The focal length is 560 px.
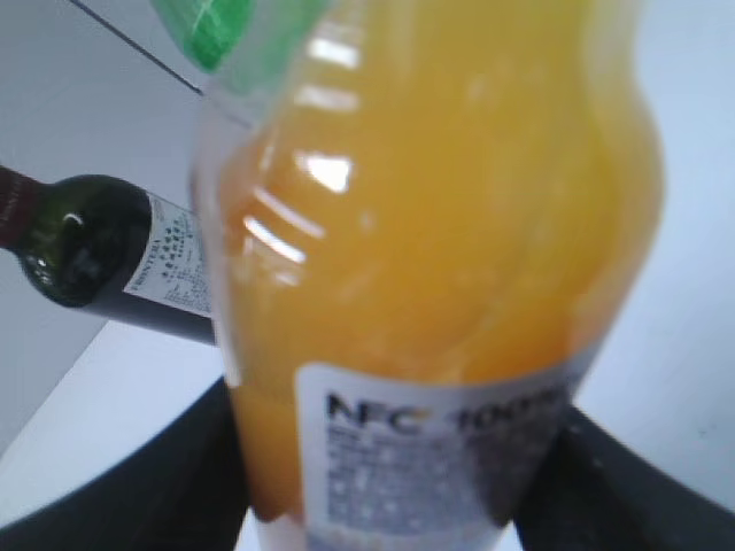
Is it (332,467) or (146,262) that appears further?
(146,262)

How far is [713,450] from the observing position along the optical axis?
0.683ft

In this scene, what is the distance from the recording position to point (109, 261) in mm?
249

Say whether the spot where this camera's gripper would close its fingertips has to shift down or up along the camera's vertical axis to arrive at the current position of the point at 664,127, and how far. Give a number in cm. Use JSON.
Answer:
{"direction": "up", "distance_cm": 9.3}

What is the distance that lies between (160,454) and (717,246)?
229mm

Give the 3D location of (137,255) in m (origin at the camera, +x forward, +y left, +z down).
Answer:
(0.254, 0.105, -0.002)

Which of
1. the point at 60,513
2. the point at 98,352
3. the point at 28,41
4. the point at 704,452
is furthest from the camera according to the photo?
the point at 98,352

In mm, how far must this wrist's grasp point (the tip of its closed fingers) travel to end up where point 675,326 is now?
163

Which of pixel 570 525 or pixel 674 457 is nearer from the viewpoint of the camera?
pixel 570 525

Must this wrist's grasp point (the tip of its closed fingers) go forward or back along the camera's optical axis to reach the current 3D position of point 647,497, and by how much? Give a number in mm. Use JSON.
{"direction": "back", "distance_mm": 48}

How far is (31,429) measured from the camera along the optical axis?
50.1cm

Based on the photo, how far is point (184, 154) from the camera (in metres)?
0.45

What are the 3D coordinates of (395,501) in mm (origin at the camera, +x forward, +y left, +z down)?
(78, -3, 33)

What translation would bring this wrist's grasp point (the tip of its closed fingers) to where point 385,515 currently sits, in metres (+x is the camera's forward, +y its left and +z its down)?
(-0.041, 0.000, 0.003)

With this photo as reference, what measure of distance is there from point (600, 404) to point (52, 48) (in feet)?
1.23

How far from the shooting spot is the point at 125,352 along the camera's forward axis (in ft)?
1.50

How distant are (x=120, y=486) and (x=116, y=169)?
398mm

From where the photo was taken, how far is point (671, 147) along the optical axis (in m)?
0.26

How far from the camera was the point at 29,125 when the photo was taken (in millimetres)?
377

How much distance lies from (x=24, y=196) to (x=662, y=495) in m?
0.24

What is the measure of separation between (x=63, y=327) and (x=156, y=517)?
0.47m

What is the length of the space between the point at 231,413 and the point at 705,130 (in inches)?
9.61

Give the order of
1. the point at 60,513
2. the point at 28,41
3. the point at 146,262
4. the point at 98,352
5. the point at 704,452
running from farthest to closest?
the point at 98,352 > the point at 28,41 > the point at 146,262 > the point at 704,452 > the point at 60,513

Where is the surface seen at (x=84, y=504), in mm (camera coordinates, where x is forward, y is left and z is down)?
(70, 35, 30)

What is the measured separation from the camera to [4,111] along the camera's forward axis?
36.2 cm

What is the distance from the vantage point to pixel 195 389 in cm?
39.1
